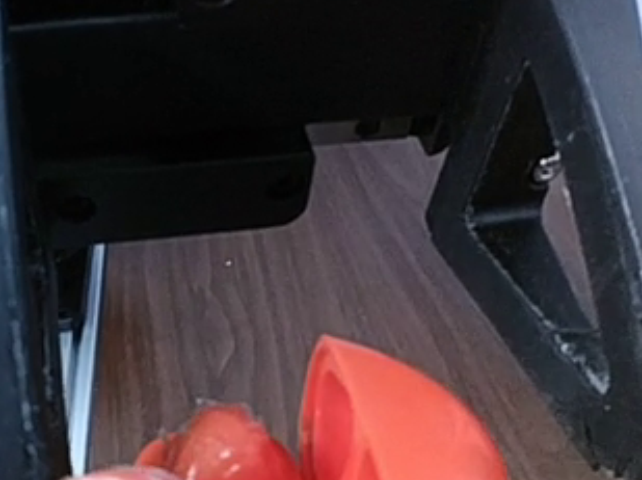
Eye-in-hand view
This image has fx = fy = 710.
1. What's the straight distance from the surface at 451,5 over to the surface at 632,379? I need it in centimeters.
Best guess: 6.4 cm.
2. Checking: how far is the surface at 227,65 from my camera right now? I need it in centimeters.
Somewhere near 11.2 cm.
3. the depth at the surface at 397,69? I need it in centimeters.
That's 12.0 cm.
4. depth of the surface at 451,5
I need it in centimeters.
About 10.9 cm from the camera.
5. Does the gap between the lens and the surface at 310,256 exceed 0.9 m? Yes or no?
No
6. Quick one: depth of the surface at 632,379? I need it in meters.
Somewhere near 0.083 m.
